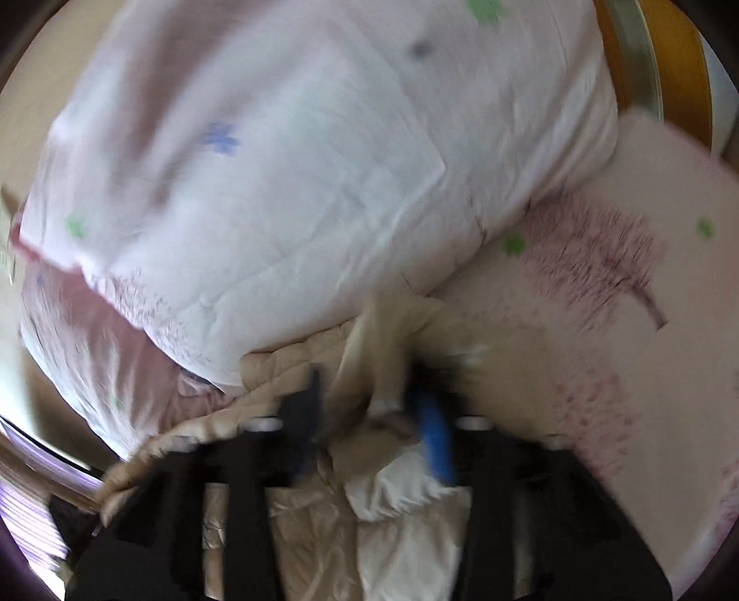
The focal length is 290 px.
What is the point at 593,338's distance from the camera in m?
0.136

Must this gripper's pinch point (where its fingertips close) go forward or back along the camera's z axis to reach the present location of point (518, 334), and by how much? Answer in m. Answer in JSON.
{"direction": "forward", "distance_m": 0.037}

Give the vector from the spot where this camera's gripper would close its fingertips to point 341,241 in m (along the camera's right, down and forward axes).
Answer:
(-0.015, -0.069, 0.017)

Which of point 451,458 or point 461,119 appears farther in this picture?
point 461,119

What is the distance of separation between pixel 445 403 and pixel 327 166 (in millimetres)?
106

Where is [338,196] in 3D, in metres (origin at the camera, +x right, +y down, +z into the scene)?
(-0.014, -0.050, 0.126)

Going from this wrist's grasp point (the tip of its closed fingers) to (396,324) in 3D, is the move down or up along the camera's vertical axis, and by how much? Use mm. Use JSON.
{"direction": "up", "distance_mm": 28}

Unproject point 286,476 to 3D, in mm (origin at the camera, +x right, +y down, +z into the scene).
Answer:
(-22, 45, 62)

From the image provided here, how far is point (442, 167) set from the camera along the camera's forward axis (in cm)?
12.2

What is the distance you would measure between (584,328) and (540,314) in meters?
0.034

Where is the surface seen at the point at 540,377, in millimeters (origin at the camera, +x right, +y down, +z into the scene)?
(105, 46, 147)

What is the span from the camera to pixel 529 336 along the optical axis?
0.533 ft

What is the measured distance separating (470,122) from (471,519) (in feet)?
0.475

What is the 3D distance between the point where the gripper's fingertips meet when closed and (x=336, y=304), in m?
0.065

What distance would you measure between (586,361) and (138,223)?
10.82 inches

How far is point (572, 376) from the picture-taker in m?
0.135

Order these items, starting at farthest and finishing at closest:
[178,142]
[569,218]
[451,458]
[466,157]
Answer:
1. [569,218]
2. [466,157]
3. [178,142]
4. [451,458]

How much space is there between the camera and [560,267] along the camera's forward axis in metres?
0.173

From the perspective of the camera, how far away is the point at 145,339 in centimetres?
25.9

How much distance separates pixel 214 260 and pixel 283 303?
52 millimetres

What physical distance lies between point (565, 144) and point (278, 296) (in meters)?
0.211

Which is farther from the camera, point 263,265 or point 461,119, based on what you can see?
point 263,265

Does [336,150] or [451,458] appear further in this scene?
[336,150]

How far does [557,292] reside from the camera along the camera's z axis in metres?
0.166

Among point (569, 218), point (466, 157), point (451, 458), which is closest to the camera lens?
point (451, 458)

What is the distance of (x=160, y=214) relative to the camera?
0.117m

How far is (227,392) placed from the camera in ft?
0.860
